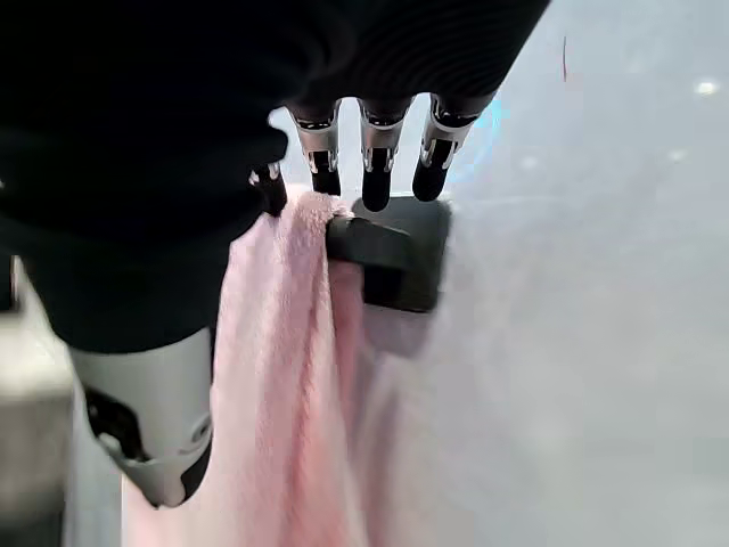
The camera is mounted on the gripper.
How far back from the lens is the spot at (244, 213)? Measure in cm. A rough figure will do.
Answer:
7 centimeters
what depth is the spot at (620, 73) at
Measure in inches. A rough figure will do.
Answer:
8 inches
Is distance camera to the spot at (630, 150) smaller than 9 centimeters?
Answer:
no
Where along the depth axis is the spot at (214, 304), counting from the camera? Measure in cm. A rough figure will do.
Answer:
7 centimeters
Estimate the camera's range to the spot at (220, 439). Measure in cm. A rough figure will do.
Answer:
21 centimeters
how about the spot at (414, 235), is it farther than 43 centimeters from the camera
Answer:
no
